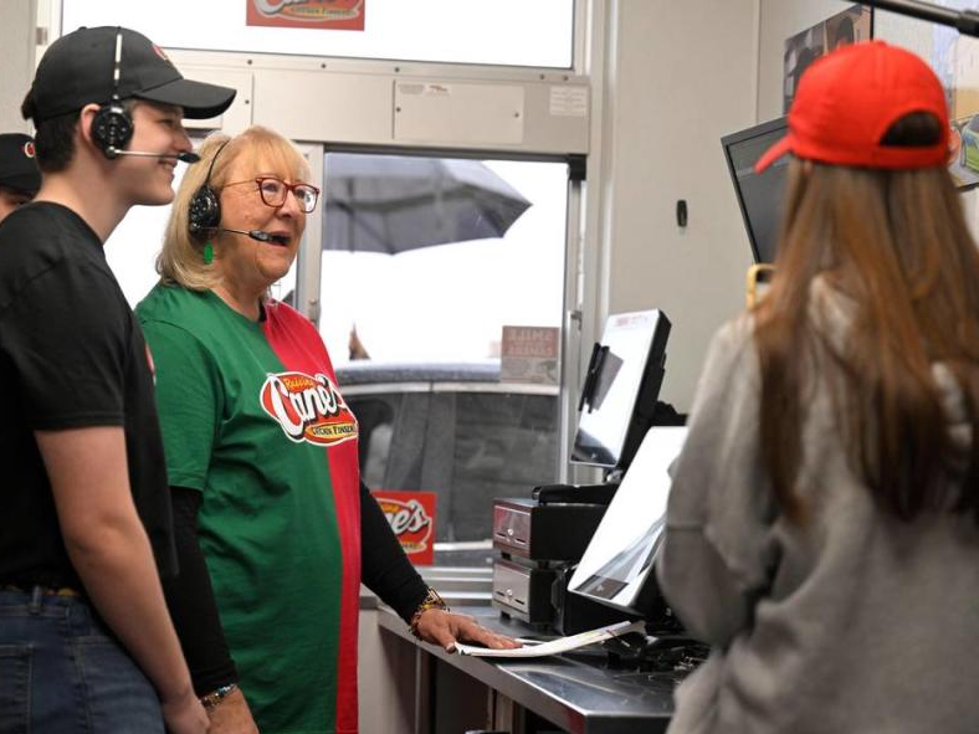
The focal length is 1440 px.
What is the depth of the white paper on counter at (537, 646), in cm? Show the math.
Opposite edges: (456, 654), (644, 629)
Real span ≈ 29.7 cm
Apparent span = √((644 − 456)² + (654 − 629)²) = 190 px
Distance = focal length × real span ÷ apparent span = 1440 × 29.7 ÷ 190 = 225.1 cm
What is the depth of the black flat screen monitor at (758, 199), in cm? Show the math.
Opposite edges: (738, 131), (773, 262)
Real span ≈ 25.8 cm
Apparent span = √((773 − 738)² + (262 − 131)²) = 136 px
Distance = focal length × real span ÷ apparent span = 1440 × 25.8 ÷ 136 = 273.2 cm
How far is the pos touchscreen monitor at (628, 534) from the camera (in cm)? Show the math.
Opposite edges: (677, 426), (607, 606)
Real span ≈ 31.8 cm
Apparent span = √((677 − 607)² + (606 − 426)²) = 193 px
Distance = focal length × real span ÷ apparent span = 1440 × 31.8 ÷ 193 = 237.3 cm
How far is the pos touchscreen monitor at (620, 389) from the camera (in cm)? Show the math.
Opposite edges: (638, 311), (604, 469)
Real span ≈ 34.3 cm
Apparent span = √((638 − 604)² + (469 − 311)²) = 162 px
Distance = focal length × real span ÷ apparent span = 1440 × 34.3 ÷ 162 = 304.9 cm
